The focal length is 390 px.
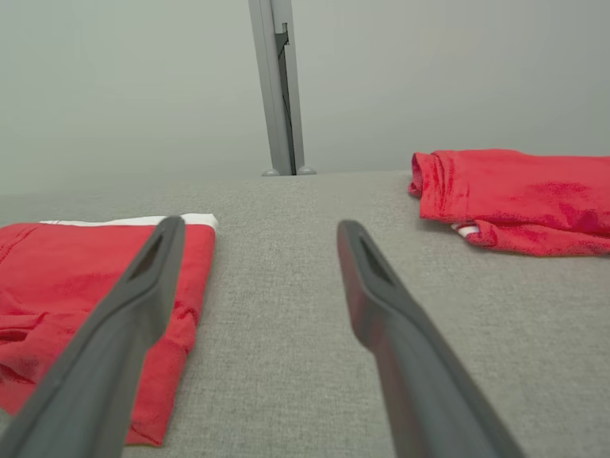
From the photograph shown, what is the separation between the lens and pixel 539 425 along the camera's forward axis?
0.19 meters

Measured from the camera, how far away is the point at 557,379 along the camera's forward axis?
0.21 metres

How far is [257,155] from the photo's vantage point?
75.3cm

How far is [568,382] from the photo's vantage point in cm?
21.0

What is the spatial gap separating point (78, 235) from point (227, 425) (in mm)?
177

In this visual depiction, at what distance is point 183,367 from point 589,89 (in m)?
0.75

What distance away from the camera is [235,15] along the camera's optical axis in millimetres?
620

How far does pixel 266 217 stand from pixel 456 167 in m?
0.18

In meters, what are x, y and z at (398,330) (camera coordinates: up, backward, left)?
(-0.019, -0.077, -0.017)

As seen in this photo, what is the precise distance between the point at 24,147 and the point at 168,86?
38.3cm

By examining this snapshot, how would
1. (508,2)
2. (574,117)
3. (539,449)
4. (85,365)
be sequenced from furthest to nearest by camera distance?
1. (574,117)
2. (508,2)
3. (539,449)
4. (85,365)

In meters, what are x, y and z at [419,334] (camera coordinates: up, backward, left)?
(-0.019, -0.075, -0.021)

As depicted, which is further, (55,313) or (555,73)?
(555,73)

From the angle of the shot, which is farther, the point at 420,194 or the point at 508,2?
the point at 508,2

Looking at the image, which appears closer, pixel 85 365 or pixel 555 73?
pixel 85 365

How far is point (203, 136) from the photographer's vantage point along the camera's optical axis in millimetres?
740

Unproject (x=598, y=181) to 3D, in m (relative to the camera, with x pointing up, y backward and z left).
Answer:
(0.037, -0.316, -0.225)

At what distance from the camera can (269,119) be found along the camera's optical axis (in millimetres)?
717

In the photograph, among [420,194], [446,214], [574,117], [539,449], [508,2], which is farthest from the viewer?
[574,117]

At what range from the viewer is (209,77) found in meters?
0.68

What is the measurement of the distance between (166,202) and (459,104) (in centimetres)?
52.2

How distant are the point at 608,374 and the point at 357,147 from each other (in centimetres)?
57.3

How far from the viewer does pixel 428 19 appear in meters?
0.61
